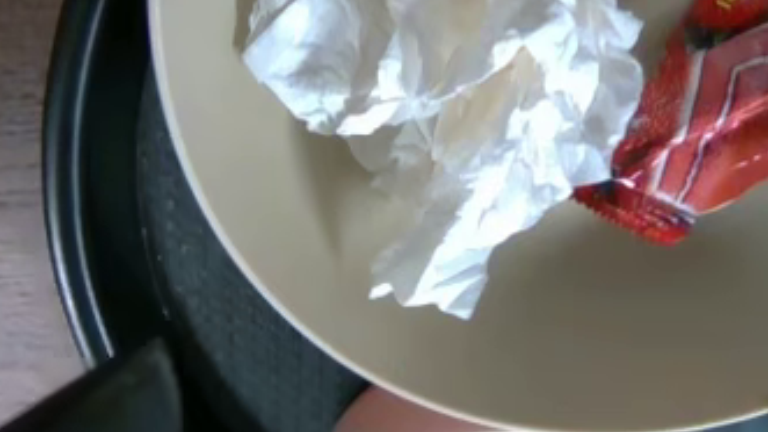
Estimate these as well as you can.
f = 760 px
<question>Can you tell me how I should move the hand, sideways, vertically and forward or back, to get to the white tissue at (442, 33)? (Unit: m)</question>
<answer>Left by 0.007 metres; up by 0.020 metres; forward by 0.069 metres</answer>
